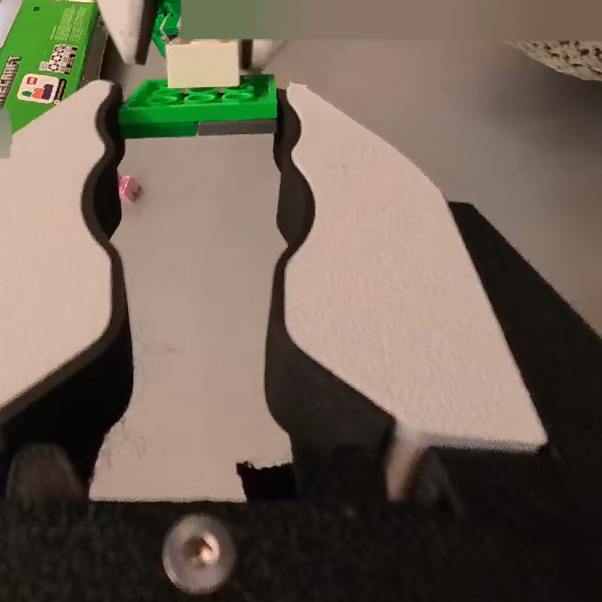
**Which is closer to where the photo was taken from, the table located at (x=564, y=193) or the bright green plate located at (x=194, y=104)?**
bright green plate

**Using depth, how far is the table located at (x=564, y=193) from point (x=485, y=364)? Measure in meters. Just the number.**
0.297

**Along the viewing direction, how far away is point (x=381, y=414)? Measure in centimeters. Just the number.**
7.2

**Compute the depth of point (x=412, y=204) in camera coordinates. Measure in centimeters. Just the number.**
9.7

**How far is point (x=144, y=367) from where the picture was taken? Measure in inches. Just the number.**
14.6

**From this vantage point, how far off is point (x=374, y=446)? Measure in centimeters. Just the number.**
7.4

